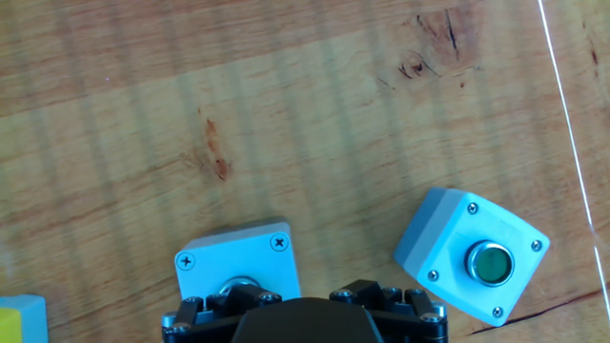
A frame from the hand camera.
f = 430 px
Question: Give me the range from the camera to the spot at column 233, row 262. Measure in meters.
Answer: I'd say 0.277 meters.

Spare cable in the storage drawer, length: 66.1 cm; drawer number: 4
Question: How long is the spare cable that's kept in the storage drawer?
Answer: 66.1 cm

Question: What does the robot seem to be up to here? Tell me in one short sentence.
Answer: It seems to be reaching toward push-button boxes on a wooden surface.

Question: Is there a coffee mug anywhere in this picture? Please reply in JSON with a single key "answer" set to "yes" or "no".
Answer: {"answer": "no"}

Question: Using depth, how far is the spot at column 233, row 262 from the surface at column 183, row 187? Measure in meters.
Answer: 0.108 meters or so.

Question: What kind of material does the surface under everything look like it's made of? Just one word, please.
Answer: Wood

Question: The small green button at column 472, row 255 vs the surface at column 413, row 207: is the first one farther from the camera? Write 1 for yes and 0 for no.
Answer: 0

